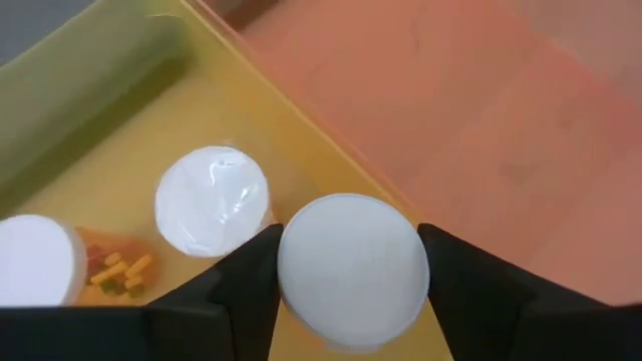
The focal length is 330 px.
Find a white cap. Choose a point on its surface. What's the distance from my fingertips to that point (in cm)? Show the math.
Where the fingertips would meet: at (353, 240), depth: about 11.0 cm
White cap: at (353, 260), depth: about 9.0 cm
Forward = object depth - fingertip depth = 9.0 - 11.0 = -2.0 cm
Right of the fingertips: about -0.2 cm
Down from the fingertips: about 0.2 cm
Distance = sqrt(forward^2 + right^2 + down^2) = sqrt((-2.0)^2 + (-0.2)^2 + 0.2^2) = 2.0 cm
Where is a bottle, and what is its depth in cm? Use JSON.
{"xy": [78, 266], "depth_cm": 12.3}
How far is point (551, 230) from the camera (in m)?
0.18
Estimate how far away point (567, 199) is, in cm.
18.9
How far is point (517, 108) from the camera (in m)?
0.20
